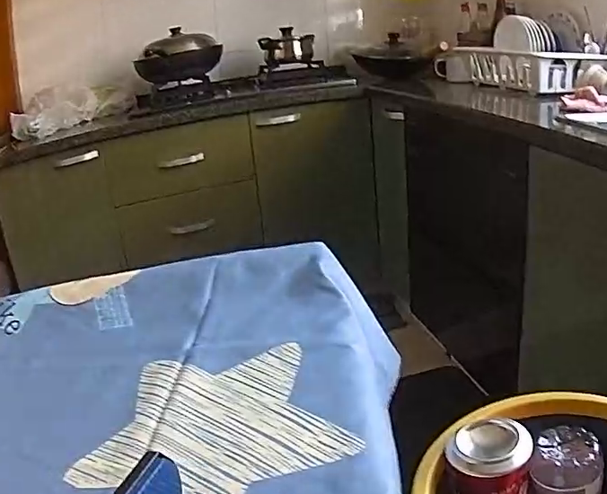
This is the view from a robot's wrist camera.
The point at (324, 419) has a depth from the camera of 37.9 cm.
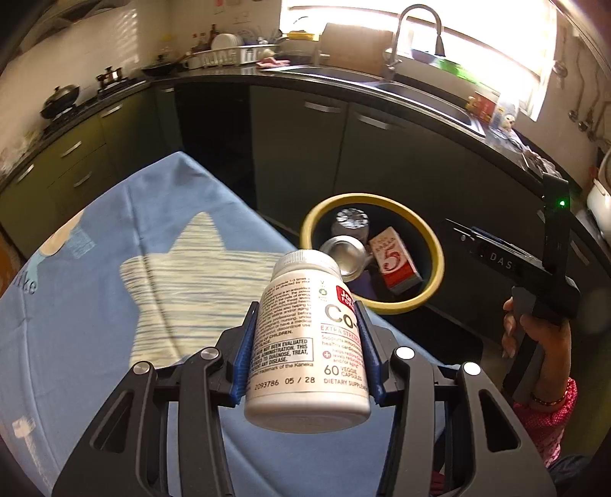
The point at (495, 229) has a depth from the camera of 53.8 cm.
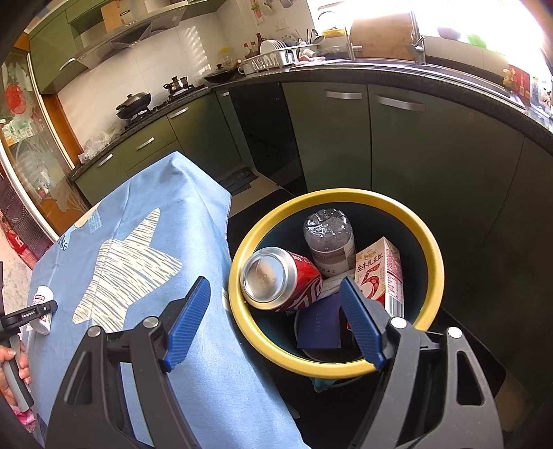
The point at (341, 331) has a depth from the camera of 23.4 cm.
